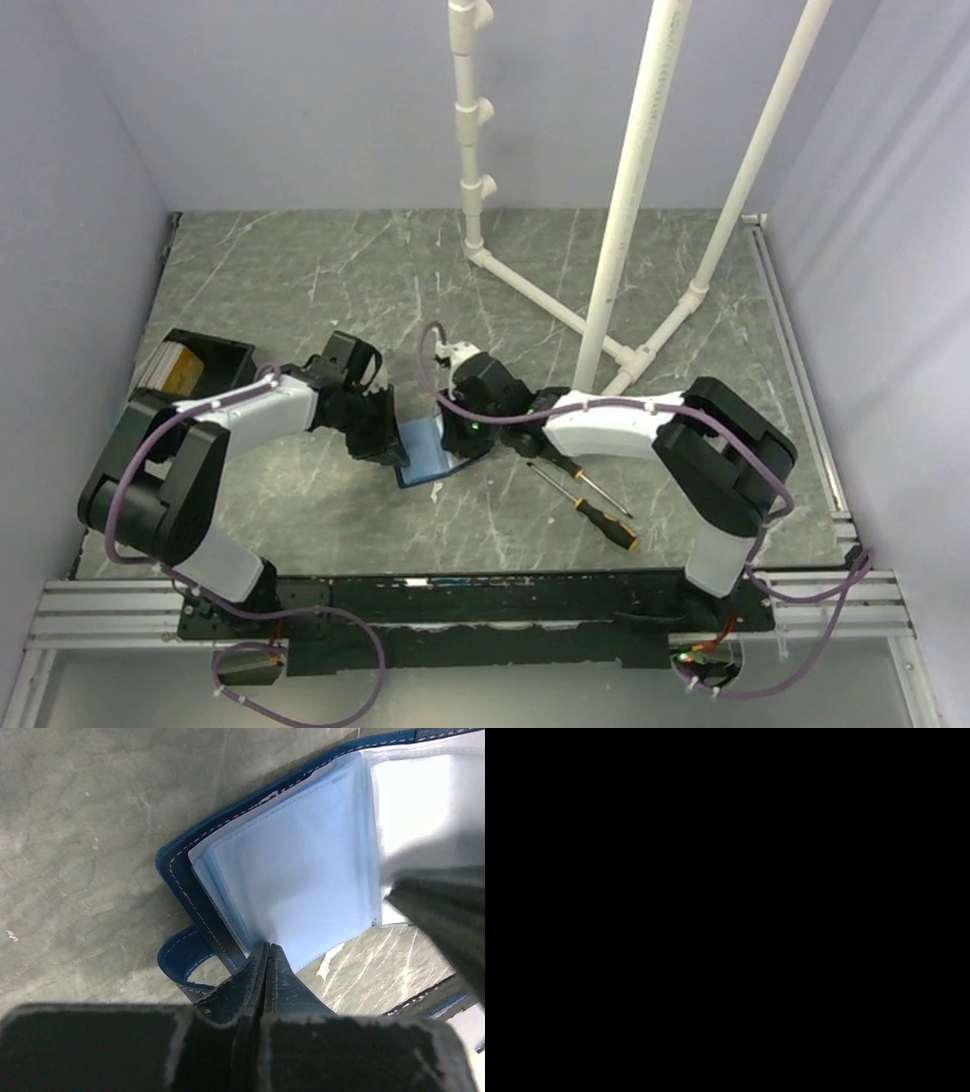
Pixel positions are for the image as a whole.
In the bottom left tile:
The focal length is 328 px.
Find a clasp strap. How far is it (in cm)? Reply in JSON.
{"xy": [178, 956], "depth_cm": 13.1}
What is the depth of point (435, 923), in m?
0.136
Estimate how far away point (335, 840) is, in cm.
12.8
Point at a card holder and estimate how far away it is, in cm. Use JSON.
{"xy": [297, 873], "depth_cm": 12.9}
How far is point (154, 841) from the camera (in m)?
0.104
